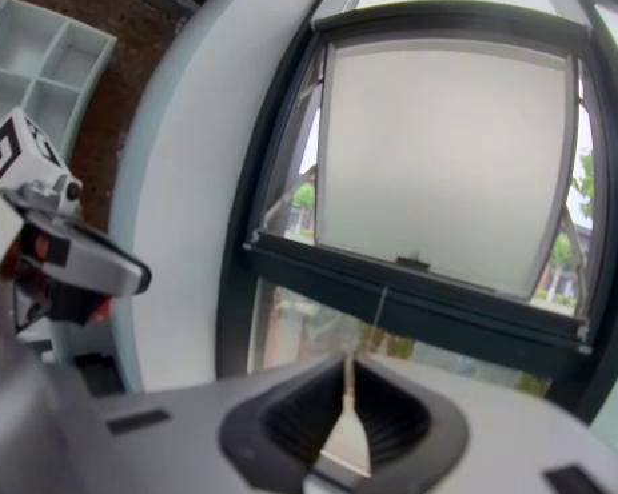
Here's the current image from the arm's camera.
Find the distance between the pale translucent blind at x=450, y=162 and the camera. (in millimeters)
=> about 477 mm
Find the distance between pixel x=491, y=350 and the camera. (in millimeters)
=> about 237 mm
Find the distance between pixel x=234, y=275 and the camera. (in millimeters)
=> about 596 mm
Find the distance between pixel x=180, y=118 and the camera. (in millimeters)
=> about 398 mm
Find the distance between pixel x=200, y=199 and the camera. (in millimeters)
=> about 502 mm
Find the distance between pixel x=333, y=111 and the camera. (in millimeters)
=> about 665 mm
